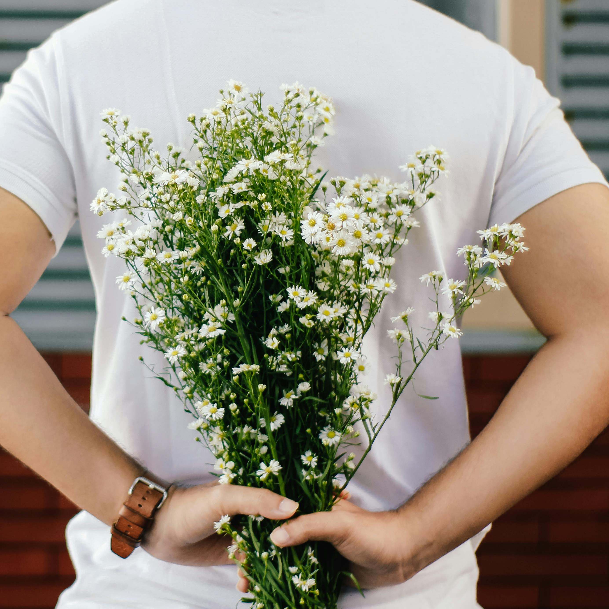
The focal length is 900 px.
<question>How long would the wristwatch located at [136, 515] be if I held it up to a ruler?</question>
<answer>about 6.8 centimeters</answer>
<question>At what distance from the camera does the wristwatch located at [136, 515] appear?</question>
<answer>about 75.2 centimeters</answer>
